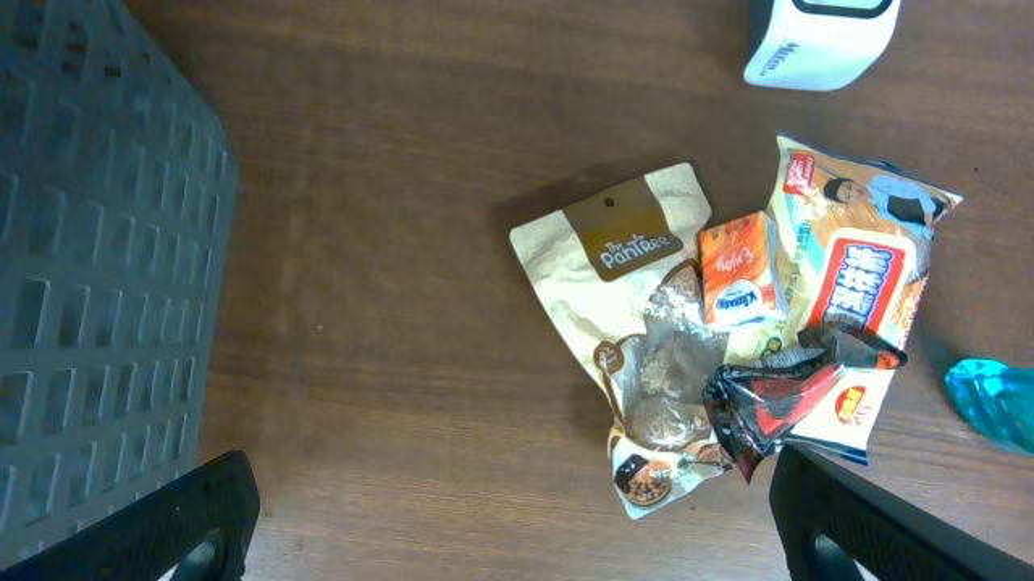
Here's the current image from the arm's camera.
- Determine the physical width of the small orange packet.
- 4.7 cm.
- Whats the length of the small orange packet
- 7.3 cm.
